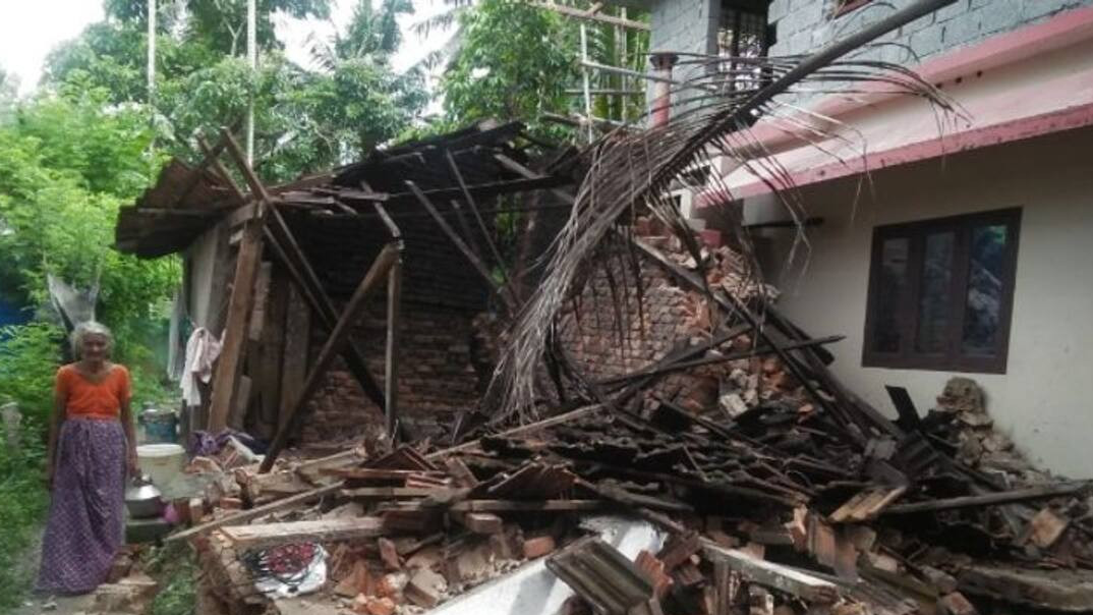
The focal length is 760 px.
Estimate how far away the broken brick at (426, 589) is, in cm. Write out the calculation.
Opposite edges: (405, 587), (447, 587)
Actual span ≈ 18.3 cm
Apparent span = 447 - 405 = 42 px
Distance from the camera = focal length * actual span / apparent span = 760 * 18.3 / 42 = 331.1 cm
